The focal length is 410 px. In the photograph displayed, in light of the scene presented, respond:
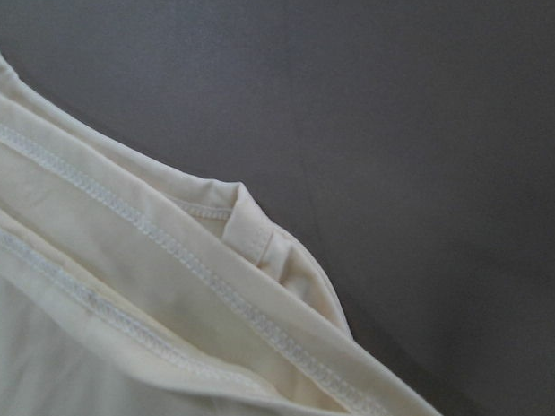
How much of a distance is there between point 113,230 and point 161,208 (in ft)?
0.082

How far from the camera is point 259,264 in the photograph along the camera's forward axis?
17.2 cm

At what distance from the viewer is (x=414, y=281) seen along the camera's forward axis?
0.163 m

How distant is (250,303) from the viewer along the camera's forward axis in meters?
0.170

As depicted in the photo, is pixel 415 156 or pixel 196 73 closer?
pixel 415 156

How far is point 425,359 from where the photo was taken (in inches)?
6.30

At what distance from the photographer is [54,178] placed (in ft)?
0.632

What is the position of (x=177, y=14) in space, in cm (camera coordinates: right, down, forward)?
(-4.7, -9.0, 19.1)

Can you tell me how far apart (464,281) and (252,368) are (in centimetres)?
9.0

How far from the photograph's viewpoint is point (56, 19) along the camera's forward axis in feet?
0.666

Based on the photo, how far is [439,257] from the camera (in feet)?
0.530

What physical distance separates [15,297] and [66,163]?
67 mm

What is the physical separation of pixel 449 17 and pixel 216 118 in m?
0.105

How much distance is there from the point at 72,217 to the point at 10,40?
3.91 inches

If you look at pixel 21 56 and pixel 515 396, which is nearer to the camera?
pixel 515 396

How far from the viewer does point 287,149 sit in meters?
0.176

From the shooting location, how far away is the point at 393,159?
16.8 centimetres

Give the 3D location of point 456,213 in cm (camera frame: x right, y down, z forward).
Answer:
(7.0, 0.2, 16.2)

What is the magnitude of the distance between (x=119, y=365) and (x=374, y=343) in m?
0.108

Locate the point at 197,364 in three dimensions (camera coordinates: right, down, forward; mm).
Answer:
(-33, 65, 171)
